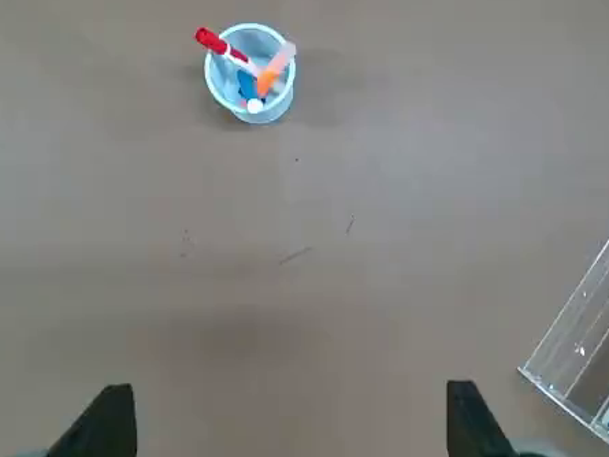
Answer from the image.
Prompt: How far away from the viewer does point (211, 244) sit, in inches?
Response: It's 24.9 inches away.

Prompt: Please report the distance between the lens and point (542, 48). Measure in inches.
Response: 23.8 inches.

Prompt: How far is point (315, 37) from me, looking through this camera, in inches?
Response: 24.3 inches or so.

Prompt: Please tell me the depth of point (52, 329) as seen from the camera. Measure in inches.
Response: Estimated at 25.4 inches.

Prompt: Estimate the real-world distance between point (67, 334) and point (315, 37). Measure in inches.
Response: Roughly 18.1 inches.

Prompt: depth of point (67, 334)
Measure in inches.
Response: Looks like 25.4 inches.

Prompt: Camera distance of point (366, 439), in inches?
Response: 25.1 inches or so.

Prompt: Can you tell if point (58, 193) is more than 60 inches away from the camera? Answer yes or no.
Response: No.

